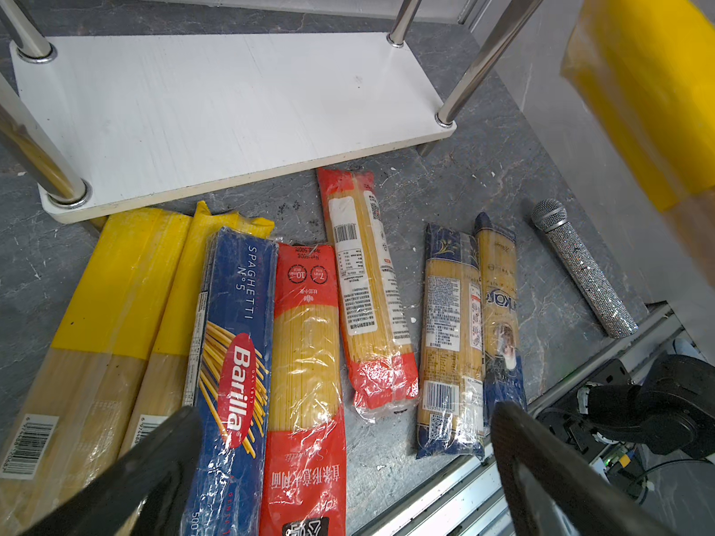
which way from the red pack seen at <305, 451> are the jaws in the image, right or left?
right
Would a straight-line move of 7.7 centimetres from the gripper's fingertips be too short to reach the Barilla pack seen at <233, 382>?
Yes.
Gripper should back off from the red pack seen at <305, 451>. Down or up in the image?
up
